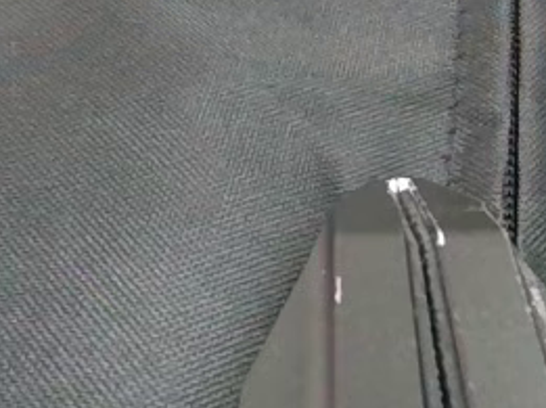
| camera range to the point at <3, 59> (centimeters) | 12 |
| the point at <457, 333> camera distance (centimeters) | 6 |
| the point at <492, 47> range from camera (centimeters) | 11 |
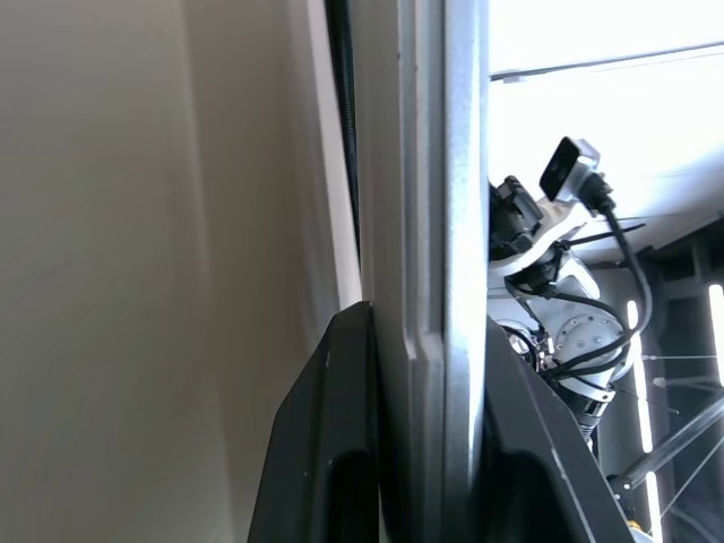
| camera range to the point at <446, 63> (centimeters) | 6 |
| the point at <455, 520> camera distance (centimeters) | 6 |
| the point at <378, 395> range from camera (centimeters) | 7 |
